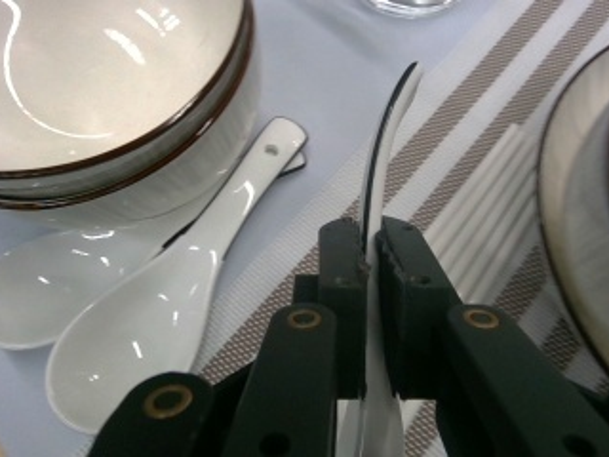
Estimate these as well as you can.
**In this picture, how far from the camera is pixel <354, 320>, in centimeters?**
7.8 cm.

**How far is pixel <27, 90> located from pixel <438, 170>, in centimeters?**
15.8 cm.

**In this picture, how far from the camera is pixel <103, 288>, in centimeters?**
15.9 cm.

